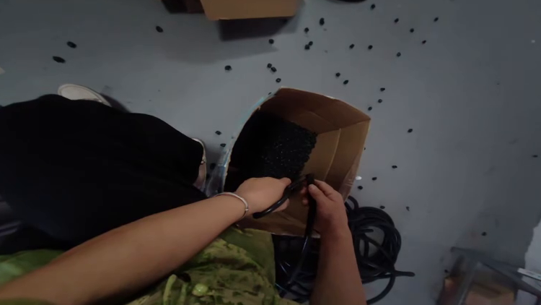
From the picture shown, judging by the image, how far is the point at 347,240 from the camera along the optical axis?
1.227ft

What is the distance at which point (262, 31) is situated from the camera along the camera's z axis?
2.838 feet

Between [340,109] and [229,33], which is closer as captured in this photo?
[340,109]

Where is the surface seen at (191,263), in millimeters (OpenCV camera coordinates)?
(-90, 170, 264)

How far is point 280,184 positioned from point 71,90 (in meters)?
0.636

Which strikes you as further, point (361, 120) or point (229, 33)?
point (229, 33)

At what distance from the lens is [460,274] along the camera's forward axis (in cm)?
114.9

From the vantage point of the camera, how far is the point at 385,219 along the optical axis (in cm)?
97.0

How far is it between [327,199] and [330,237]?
0.271 feet

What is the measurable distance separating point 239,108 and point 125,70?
0.365 meters

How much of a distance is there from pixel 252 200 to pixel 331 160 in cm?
41.3

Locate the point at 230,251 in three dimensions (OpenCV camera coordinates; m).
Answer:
(-0.050, 0.170, 0.291)

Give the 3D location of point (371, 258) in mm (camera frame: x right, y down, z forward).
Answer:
(443, 616, 950)

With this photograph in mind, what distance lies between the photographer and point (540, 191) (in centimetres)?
151.0

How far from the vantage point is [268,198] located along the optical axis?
34.8cm

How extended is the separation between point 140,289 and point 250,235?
0.170 meters

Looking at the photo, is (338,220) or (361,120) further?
(361,120)

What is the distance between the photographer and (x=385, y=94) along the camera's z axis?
1.038m

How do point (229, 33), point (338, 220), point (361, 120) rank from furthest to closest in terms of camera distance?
point (229, 33) → point (361, 120) → point (338, 220)

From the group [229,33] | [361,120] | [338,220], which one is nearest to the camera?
[338,220]

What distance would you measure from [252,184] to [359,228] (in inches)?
28.16

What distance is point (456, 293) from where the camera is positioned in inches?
41.06

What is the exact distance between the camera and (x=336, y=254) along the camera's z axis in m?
0.355
